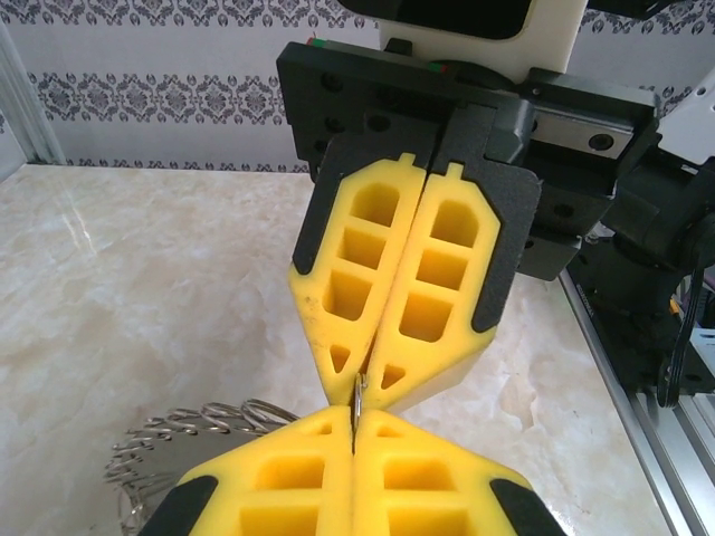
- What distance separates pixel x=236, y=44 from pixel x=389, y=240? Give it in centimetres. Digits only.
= 59.1
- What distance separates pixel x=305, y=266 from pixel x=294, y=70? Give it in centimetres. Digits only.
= 5.6
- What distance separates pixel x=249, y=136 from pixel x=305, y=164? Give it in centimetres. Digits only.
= 9.4
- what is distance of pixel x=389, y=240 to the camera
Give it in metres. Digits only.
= 0.105
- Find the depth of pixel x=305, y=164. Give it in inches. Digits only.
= 27.3
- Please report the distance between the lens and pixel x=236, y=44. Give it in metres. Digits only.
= 0.588
